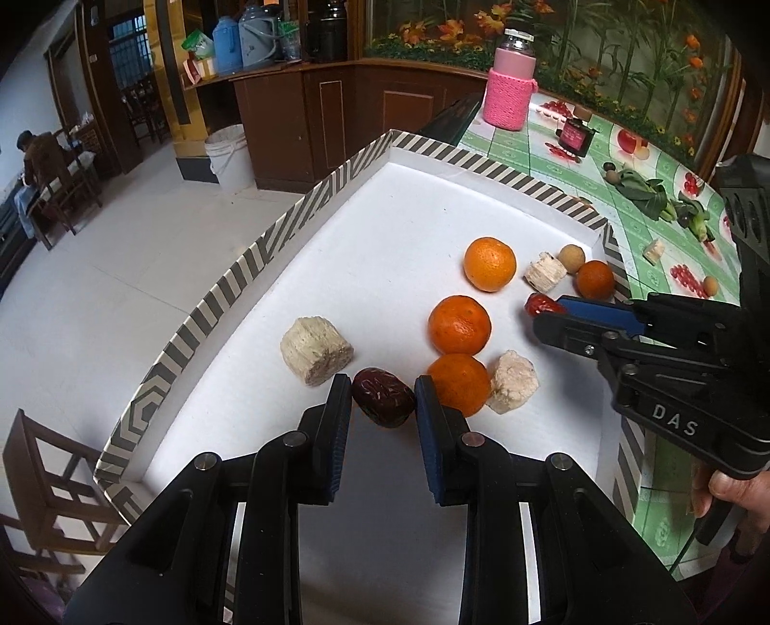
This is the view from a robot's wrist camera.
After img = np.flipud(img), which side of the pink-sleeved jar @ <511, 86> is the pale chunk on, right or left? left
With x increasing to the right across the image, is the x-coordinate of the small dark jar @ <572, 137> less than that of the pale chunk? no
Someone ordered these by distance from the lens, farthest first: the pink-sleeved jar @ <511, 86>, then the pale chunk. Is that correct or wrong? correct
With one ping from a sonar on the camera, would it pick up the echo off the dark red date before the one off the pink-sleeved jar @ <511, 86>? yes
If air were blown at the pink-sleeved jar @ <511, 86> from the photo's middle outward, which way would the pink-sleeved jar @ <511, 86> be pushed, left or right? right
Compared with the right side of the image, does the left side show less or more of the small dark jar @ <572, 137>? less
